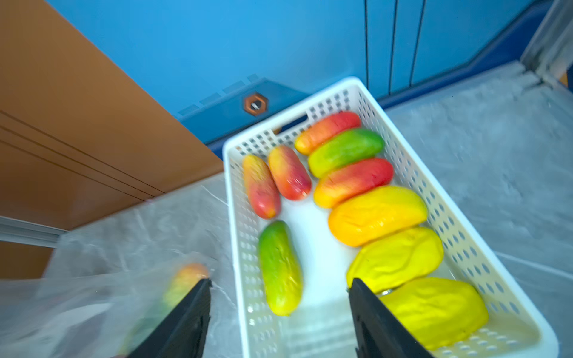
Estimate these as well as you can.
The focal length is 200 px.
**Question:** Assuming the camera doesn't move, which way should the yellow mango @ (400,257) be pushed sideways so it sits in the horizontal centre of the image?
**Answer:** left

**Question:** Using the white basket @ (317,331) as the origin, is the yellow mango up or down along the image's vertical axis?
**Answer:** up

